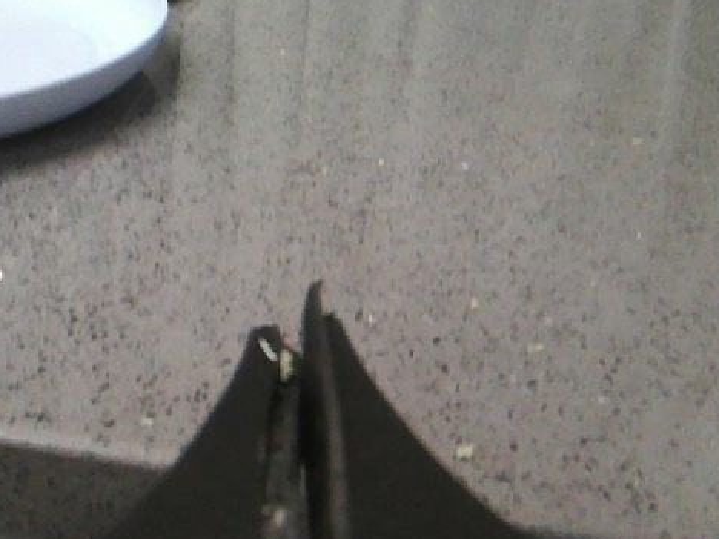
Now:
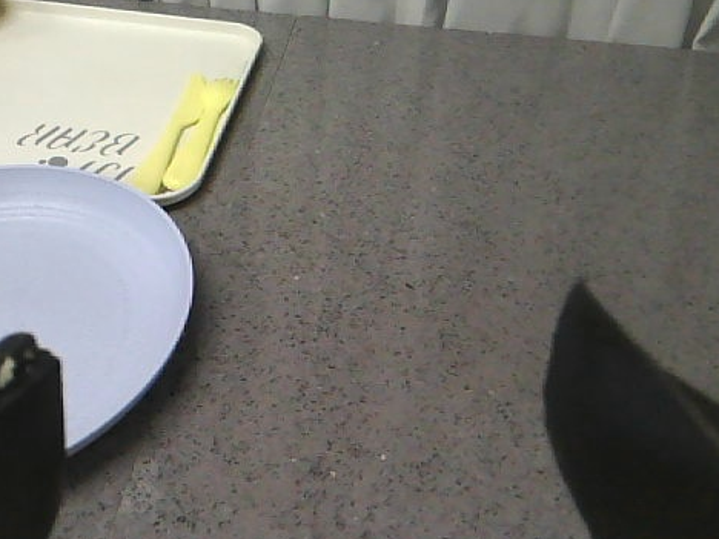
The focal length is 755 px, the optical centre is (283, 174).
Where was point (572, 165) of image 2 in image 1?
[573, 1]
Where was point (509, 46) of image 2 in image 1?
out of view
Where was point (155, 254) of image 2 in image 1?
[128, 12]
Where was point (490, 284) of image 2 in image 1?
[494, 64]
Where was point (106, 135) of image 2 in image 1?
out of view
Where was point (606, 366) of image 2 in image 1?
on the gripper
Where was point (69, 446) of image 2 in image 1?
[18, 99]
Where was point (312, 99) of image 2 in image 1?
out of view
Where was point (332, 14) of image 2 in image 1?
out of view
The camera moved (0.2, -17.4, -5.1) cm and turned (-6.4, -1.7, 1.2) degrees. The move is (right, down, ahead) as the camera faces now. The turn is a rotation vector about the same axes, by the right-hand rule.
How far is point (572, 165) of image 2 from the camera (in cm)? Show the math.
Match in image 1: (573, 1)
Lens distortion: small
Without the rotation = (573, 1) rotated by (6.4, 1.7, -1.2) degrees = (605, -100)
Shift in y = -100 - 165 = -265 px
Pixels from centre = -100 - 174 = -274 px
Depth = (focal length * move down - pixels from centre * move ahead) / shift = (755 * (-17.4) - (-274) * (-5.1)) / (-265) = (-13137 - 1397.4) / (-265) = -14534.4 / (-265) = 54.8 cm
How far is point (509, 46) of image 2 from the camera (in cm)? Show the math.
Match in image 1: out of view, so can't triangulate
Depth ~ 69.7 cm
